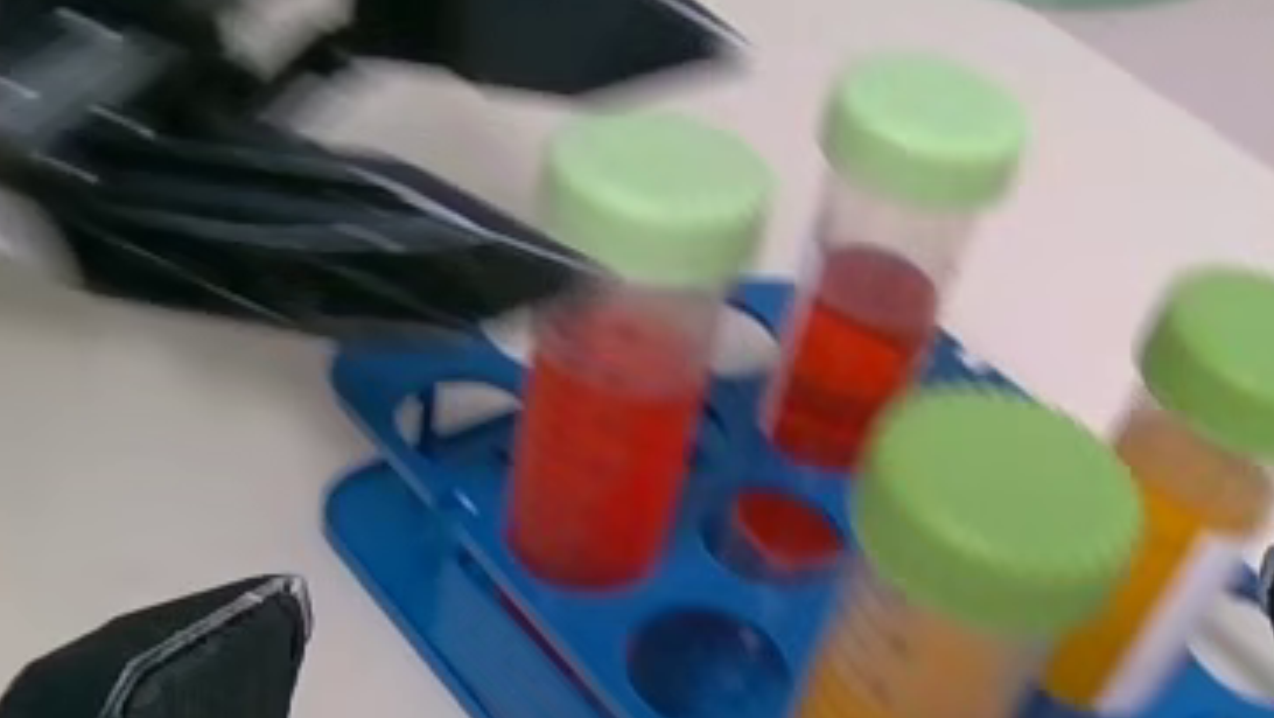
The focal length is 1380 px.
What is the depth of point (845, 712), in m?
0.183
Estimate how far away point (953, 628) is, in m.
0.159
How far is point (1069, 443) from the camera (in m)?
0.166
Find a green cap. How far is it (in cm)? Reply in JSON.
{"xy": [999, 513], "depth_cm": 15.6}
